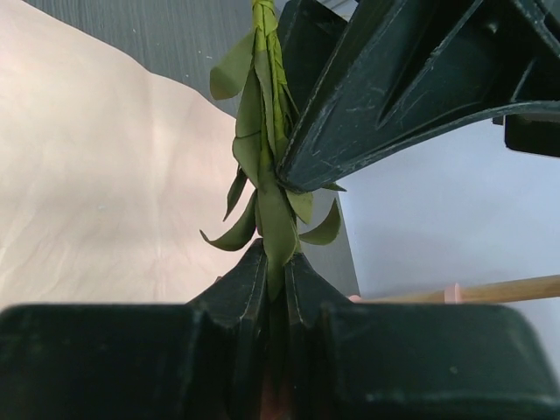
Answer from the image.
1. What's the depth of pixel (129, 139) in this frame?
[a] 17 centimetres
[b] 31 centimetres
[b]
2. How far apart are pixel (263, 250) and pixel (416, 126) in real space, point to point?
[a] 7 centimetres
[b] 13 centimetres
[a]
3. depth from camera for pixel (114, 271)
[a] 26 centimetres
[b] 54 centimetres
[a]
